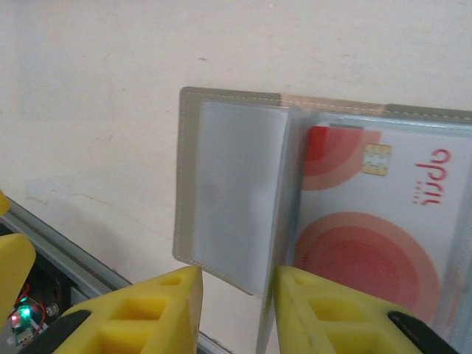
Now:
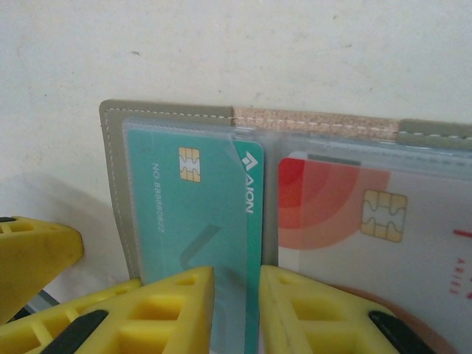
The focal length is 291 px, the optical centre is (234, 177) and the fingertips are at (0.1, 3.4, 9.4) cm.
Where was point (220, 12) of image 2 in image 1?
[264, 33]
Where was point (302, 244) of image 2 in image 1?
[321, 185]
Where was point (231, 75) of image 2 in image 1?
[271, 73]
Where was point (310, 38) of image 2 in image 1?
[322, 51]
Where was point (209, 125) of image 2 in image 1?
[263, 105]
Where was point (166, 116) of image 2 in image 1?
[231, 99]
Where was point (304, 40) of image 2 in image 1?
[319, 51]
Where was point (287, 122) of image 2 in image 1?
[316, 104]
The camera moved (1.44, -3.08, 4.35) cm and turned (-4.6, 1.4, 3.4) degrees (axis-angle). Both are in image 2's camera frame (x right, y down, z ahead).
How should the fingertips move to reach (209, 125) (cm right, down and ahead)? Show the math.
Match in image 1: (263, 105)
Lens distortion: small
Without the rotation = (263, 105) rotated by (4.6, -1.4, -3.4) degrees = (251, 78)
Shift in y = 78 − 125 = -47 px
Pixels from centre = 78 − 177 = -99 px
Depth = (focal length × move down − pixels from centre × move ahead) ÷ shift = (291 × (-3.08) − (-99) × 4.35) ÷ (-47) = (-896.28 − (-430.65)) ÷ (-47) = -465.63 ÷ (-47) = 9.9 cm
Right of the camera = (x − centre x) × depth ÷ focal length = (209 − 234) × 9.9 ÷ 291 = -0.9 cm
Down from the camera = (y − centre y) × depth ÷ focal length = (125 − 177) × 9.9 ÷ 291 = -1.8 cm
Offset = (right, down, depth) − fingertips = (-0.9, -1.8, 9.9) − (0.1, 3.4, 9.4) = (-1.0, -5.2, 0.5) cm
Would the fingertips close on that exact spot? no
